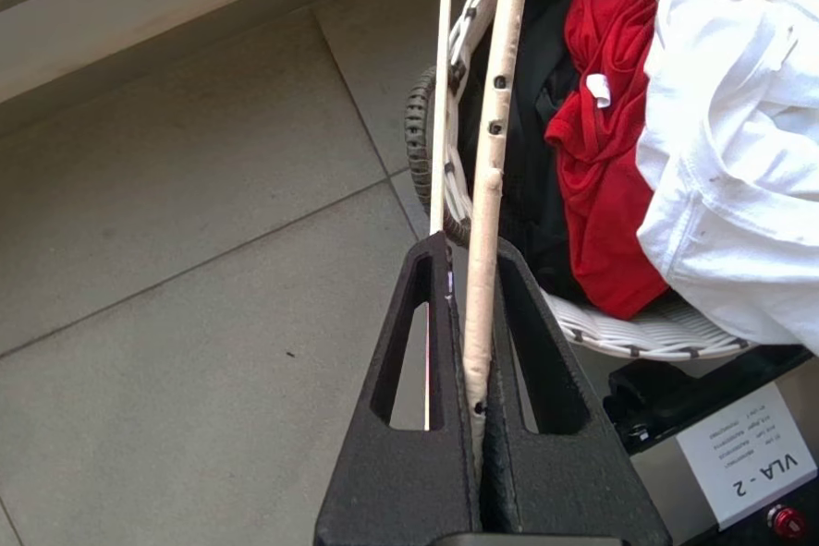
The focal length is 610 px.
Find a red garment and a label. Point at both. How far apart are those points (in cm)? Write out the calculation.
Red garment: at (593, 134), depth ≈ 42.1 cm
Label: at (745, 451), depth ≈ 52.0 cm
Difference in the image plane ≈ 29.9 cm
Depth difference = 52.0 − 42.1 = 9.9 cm
Total distance = √(difference in the image plane² + depth difference²) = √(29.9² + 9.9²) = 31.5 cm
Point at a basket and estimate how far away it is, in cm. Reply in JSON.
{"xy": [671, 335], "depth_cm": 45.7}
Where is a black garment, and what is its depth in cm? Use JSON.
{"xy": [543, 74], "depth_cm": 44.4}
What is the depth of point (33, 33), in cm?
55.9
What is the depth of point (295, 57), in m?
0.736
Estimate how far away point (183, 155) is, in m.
0.729
